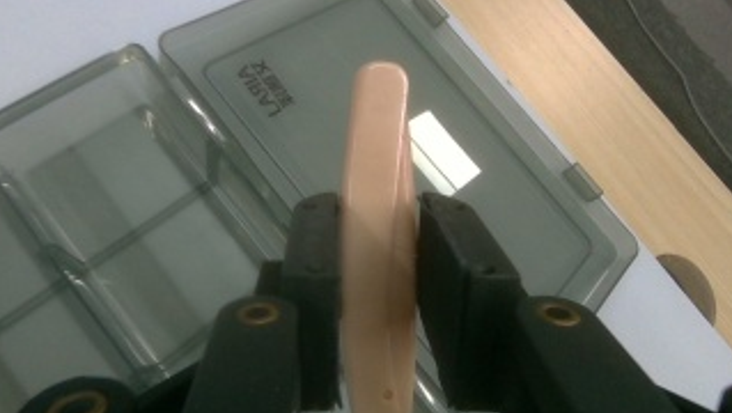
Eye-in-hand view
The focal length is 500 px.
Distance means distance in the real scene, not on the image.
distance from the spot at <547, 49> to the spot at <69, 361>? Roughly 29.6 centimetres.
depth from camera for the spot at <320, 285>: Roughly 7.3 centimetres.
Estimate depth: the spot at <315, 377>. Roughly 7.6 centimetres.
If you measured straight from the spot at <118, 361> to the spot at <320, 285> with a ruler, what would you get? Roughly 14.4 centimetres.
